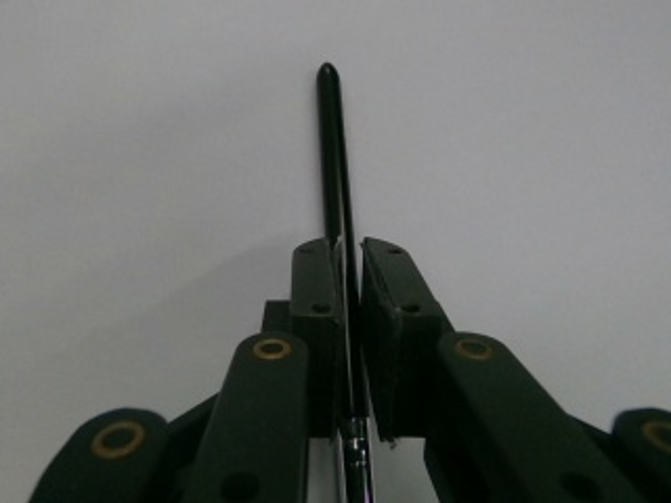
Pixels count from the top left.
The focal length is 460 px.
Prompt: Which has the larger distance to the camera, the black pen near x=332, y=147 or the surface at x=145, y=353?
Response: the black pen near x=332, y=147

